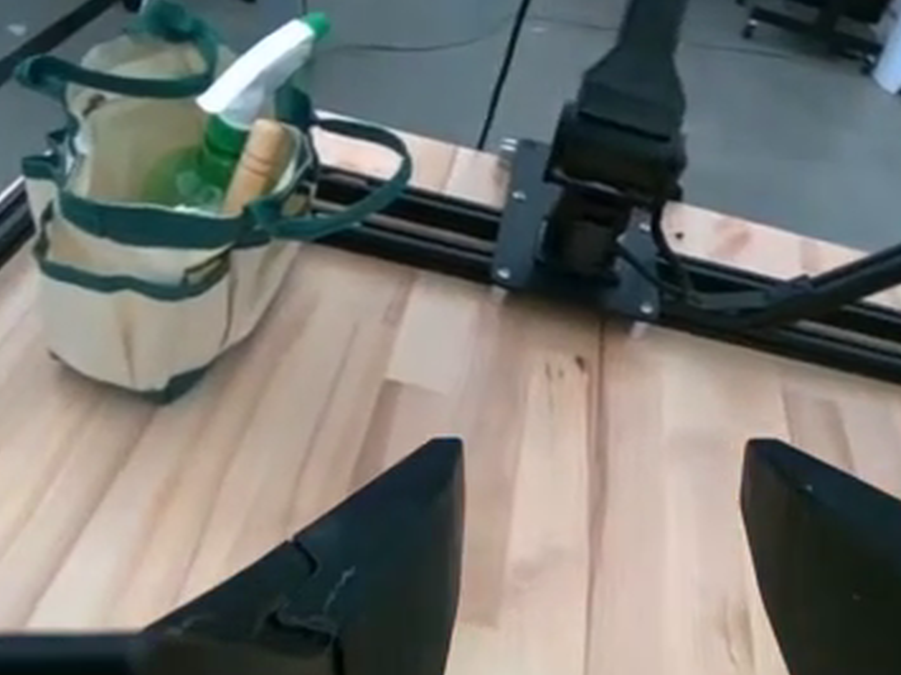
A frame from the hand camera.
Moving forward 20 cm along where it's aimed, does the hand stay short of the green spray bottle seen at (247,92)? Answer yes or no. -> Yes
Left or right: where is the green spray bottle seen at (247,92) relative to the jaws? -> left
